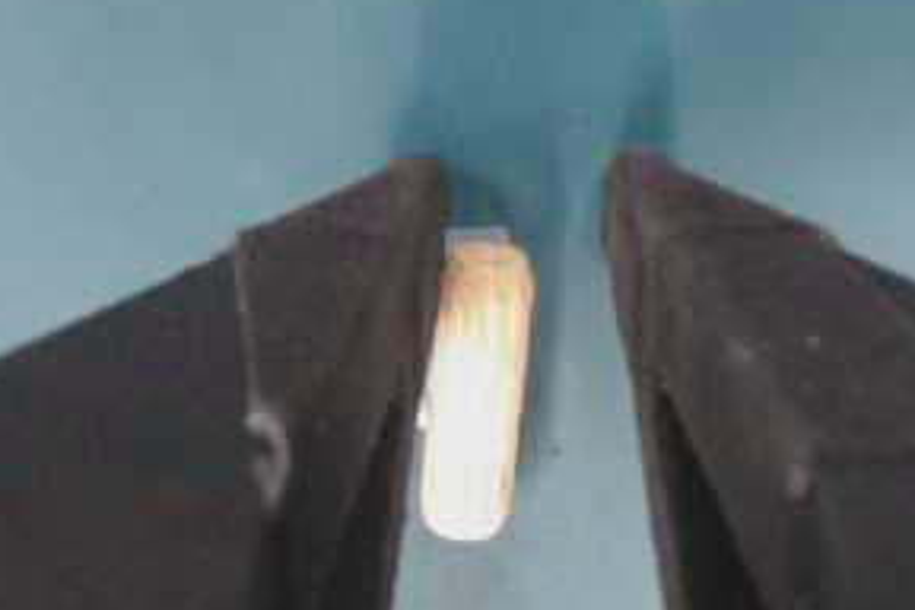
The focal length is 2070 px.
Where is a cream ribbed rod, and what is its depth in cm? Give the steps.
Position in the image: (474, 382)
Opposite edges: (454, 537), (501, 226)
Span in the image = √((501 − 454)² + (537 − 226)²) = 315 px
Actual span ≈ 2.4 cm
Distance = focal length × actual span ÷ span in the image = 2070 × 2.4 ÷ 315 = 15.8 cm
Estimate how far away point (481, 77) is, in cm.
16.0
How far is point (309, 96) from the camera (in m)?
0.16
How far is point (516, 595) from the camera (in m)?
0.18
